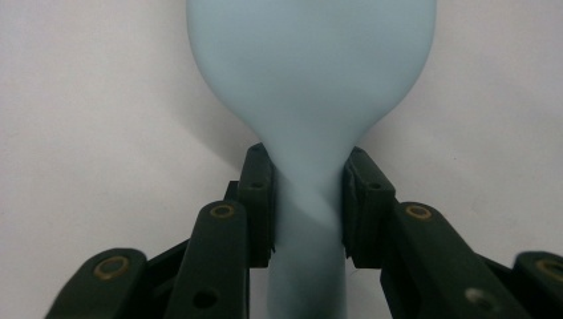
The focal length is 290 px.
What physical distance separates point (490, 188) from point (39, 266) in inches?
7.01

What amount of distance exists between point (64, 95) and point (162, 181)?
2.05 inches

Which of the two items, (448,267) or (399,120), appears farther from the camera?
(399,120)

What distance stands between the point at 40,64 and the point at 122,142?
46 mm

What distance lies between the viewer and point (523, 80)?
0.12m

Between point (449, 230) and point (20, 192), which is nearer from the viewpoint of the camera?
point (449, 230)

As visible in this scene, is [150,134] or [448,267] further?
[150,134]

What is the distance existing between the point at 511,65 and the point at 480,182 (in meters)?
0.05

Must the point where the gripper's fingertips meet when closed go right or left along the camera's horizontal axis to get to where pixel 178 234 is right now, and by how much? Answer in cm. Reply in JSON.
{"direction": "left", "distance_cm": 4.8}

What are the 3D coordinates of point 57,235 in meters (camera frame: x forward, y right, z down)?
(0.110, -0.086, 0.029)

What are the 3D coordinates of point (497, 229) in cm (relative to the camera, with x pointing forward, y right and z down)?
(11.3, 8.5, 2.8)

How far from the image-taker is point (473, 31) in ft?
0.38

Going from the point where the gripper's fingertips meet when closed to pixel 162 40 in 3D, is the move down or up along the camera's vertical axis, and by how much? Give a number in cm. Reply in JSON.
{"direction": "up", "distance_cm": 5.4}

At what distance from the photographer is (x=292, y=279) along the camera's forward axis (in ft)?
0.29

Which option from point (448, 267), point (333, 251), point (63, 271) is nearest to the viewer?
point (448, 267)

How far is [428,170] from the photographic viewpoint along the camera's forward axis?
0.373ft

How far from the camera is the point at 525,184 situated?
0.373 ft

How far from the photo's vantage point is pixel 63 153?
0.366ft

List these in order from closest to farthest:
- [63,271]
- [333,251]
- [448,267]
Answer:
[448,267] < [333,251] < [63,271]

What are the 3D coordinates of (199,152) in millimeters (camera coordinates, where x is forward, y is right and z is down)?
(112, -32, -3)

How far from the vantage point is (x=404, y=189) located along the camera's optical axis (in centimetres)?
11.3

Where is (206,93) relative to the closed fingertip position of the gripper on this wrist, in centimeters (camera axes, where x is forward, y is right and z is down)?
(0.1, -3.8, -3.2)

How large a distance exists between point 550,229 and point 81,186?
0.18 metres

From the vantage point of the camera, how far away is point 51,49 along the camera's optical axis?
114mm

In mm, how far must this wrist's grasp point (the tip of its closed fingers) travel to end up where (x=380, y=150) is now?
32

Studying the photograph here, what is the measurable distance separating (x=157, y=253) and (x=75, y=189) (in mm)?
41

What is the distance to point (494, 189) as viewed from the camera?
0.372 feet
